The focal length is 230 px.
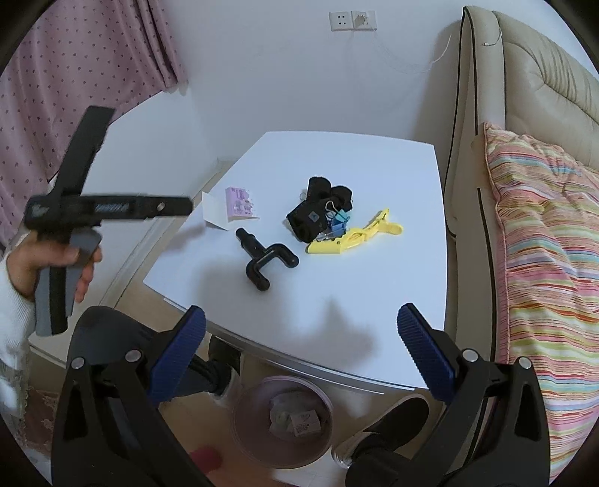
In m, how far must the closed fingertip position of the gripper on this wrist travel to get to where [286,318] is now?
0.080

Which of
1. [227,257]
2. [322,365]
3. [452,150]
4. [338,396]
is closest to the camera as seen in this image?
[322,365]

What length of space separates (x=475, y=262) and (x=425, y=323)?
0.517m

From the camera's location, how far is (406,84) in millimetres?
646

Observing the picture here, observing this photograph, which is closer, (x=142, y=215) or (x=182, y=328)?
(x=182, y=328)

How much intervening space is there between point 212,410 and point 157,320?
0.433 m

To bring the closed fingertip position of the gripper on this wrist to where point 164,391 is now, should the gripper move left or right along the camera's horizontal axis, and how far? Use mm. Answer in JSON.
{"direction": "left", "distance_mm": 49}

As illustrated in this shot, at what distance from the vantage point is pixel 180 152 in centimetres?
107.1

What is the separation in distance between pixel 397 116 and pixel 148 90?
120.4 centimetres

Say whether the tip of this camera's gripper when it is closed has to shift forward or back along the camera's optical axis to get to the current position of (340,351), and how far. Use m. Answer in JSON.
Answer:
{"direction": "forward", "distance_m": 0.045}

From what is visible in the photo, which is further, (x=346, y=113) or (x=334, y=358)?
(x=346, y=113)

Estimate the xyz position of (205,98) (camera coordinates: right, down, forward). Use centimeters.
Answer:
(-51.0, -78.0, 99.2)

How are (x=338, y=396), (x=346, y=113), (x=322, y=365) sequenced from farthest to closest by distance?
(x=346, y=113) → (x=338, y=396) → (x=322, y=365)

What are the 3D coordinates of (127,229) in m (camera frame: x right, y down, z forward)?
(-0.835, -0.065, 0.886)

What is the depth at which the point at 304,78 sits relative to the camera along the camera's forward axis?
30.73 inches

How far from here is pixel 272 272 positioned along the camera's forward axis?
23.4cm

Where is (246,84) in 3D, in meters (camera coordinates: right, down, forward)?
(-0.252, -0.740, 0.873)

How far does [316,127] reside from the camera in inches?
37.65

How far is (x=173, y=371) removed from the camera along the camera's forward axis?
6.9 centimetres

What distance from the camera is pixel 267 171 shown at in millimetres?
355

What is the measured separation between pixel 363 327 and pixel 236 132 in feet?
4.015

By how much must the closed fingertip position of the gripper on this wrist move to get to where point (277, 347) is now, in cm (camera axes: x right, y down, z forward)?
(-2.0, 5.4, 5.5)

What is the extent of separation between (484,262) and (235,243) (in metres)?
0.491

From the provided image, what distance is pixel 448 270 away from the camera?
67.8 cm

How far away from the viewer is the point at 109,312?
0.802 ft

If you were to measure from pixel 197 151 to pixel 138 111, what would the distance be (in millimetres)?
468

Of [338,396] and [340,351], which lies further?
[338,396]
